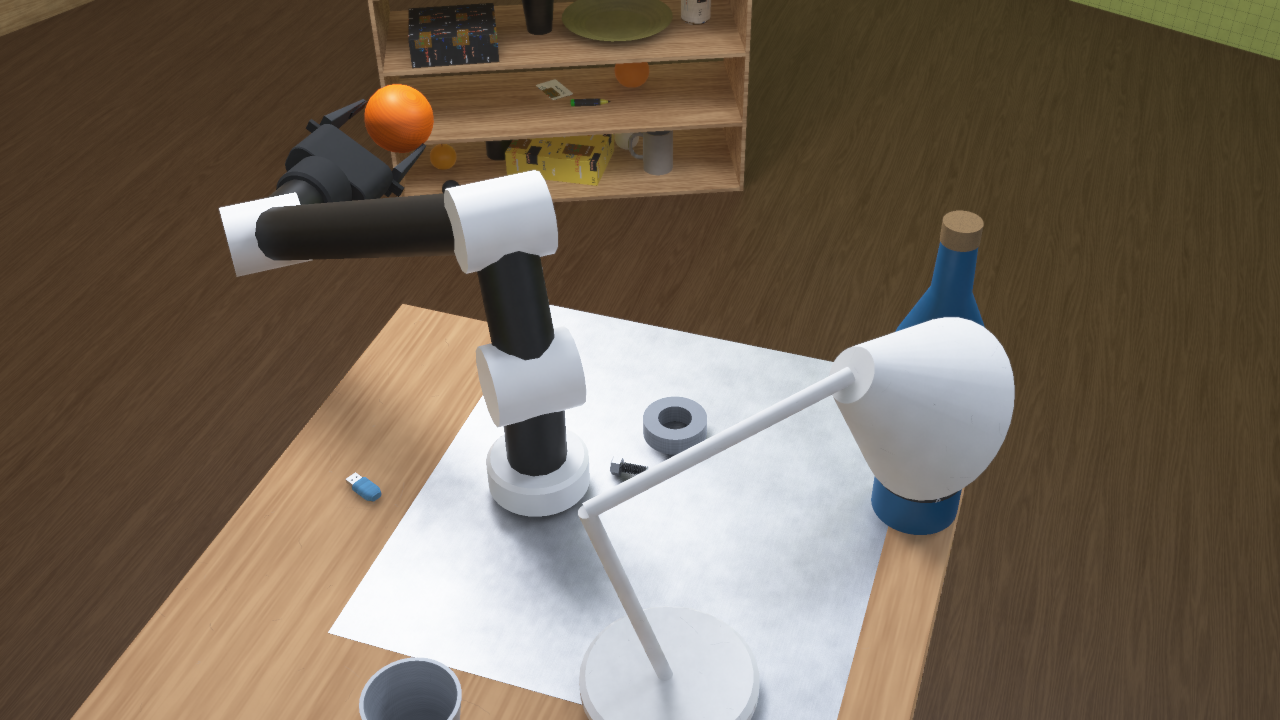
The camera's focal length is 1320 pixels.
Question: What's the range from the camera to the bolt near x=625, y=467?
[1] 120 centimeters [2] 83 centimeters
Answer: 1

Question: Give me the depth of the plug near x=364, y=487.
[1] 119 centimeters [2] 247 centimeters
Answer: 1

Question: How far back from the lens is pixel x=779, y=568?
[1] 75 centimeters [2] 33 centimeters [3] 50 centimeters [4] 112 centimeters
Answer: 4

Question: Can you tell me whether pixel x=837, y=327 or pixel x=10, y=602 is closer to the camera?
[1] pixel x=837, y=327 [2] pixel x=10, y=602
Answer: 2

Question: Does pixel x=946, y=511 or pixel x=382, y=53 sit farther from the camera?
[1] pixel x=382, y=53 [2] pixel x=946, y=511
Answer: 1

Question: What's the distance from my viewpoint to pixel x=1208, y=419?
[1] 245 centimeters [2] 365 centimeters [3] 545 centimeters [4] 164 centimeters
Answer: 1

